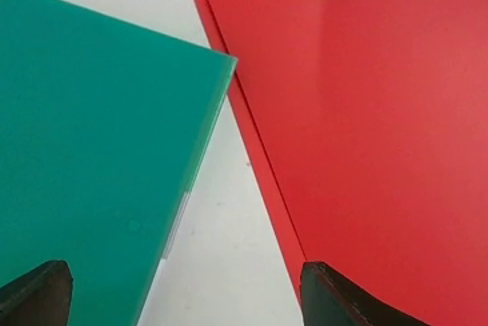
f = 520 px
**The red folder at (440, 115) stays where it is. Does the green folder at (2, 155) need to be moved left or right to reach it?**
right

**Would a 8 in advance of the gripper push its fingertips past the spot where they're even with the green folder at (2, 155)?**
yes

